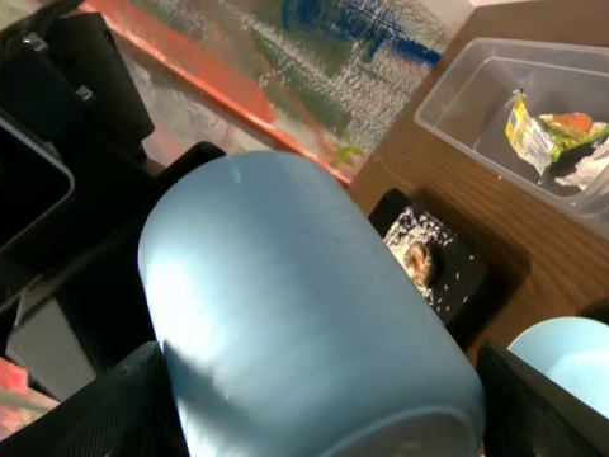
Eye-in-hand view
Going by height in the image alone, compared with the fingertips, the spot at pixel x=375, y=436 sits lower.
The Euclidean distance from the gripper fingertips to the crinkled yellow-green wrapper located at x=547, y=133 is 16.7in.
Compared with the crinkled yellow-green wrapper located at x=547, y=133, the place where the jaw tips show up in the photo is lower.
